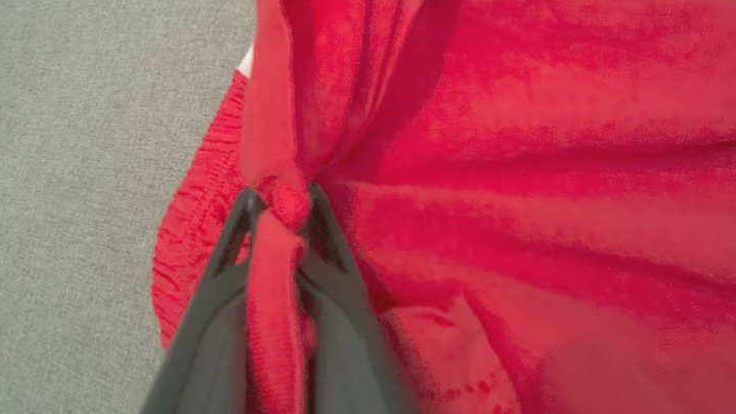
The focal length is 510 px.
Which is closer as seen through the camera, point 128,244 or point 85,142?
point 128,244

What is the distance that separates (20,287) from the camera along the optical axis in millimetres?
231

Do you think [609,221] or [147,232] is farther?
[147,232]

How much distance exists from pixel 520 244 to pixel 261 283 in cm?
7.3

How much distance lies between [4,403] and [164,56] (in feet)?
0.610

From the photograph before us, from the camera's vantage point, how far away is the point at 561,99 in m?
0.122

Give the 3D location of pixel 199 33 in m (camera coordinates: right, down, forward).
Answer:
(-0.080, -0.084, 0.230)

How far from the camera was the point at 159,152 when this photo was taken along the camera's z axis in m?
0.220

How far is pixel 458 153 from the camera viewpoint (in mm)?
128

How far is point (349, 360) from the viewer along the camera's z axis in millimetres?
67

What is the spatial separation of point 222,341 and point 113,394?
0.168 metres

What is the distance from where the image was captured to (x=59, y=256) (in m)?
0.226

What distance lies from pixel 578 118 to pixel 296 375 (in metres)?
0.086

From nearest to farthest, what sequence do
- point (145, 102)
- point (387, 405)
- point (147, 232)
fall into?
1. point (387, 405)
2. point (147, 232)
3. point (145, 102)

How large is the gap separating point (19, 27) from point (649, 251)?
14.06 inches

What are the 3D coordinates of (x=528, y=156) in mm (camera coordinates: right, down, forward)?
(36, -12, 127)

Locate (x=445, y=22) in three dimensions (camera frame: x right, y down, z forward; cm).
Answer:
(1.8, -4.3, 12.1)

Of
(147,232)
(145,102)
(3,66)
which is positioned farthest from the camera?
(3,66)

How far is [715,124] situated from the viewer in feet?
0.391

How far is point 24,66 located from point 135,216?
154 mm

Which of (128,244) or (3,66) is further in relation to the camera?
(3,66)

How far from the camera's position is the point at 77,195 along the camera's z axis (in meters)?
0.230

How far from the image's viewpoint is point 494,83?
0.124 metres
